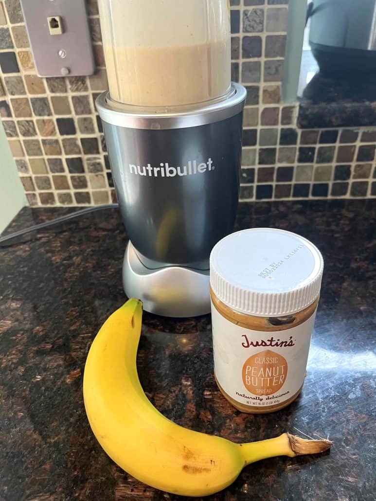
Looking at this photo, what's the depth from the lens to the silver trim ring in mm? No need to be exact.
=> About 496 mm from the camera.
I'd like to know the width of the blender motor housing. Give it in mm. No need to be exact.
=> My estimate is 113 mm.
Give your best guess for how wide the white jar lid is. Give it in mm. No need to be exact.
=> Around 88 mm, I'd say.
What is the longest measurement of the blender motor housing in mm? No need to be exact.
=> Roughly 196 mm.
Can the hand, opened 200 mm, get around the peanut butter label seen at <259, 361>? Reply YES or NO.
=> YES
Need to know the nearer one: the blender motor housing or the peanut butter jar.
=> The peanut butter jar.
